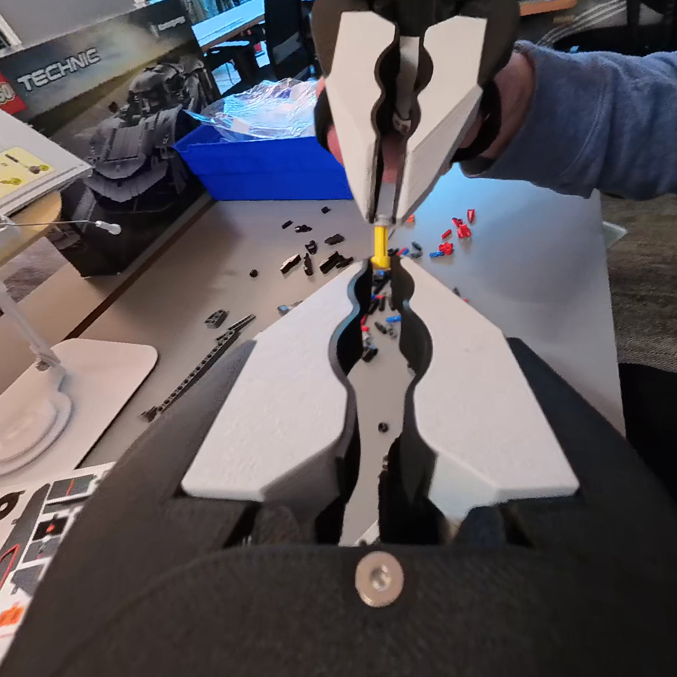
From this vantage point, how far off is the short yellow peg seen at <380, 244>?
14.1 cm

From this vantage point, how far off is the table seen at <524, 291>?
36.6 cm

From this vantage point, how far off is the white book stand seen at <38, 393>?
46.1 cm

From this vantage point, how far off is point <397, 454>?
29.5 cm

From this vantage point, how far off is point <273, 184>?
60.0 cm

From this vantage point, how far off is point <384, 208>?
53.4 cm

